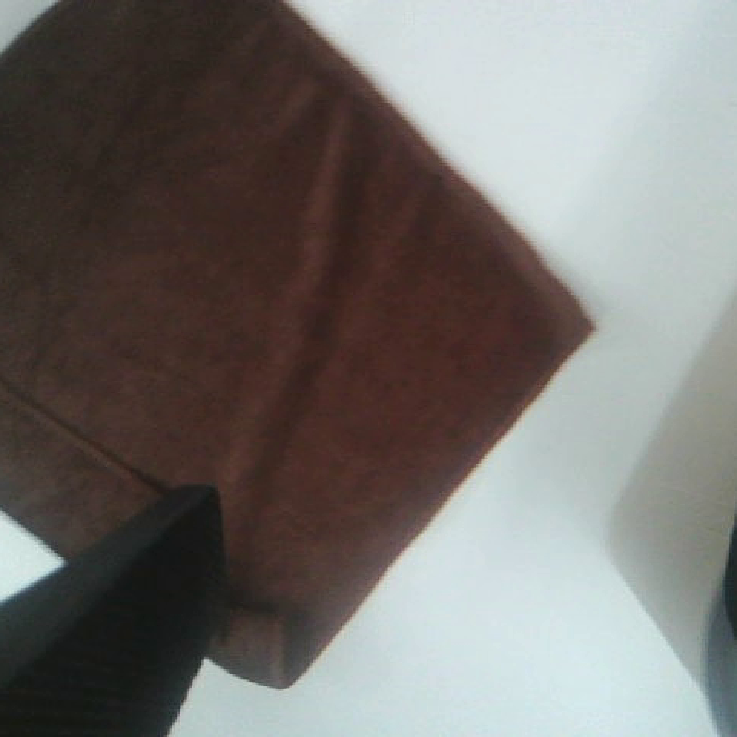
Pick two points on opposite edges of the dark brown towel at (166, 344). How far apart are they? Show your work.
Real size ≈ 26.6 cm
Opposite edges: (20, 518), (377, 95)
Size in the image = √((377 - 20)² + (518 - 95)²) = 554 px
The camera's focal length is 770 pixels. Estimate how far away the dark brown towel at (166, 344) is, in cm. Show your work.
Distance from the camera = focal length · real size / size in the image = 770 · 26.6 / 554 = 37.0 cm
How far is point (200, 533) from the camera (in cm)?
11.0
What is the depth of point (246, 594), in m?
0.358
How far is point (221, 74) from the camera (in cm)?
38.0
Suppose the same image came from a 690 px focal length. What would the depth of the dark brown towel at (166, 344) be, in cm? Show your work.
Distance from the camera = focal length · real size / size in the image = 690 · 26.6 / 554 = 33.1 cm
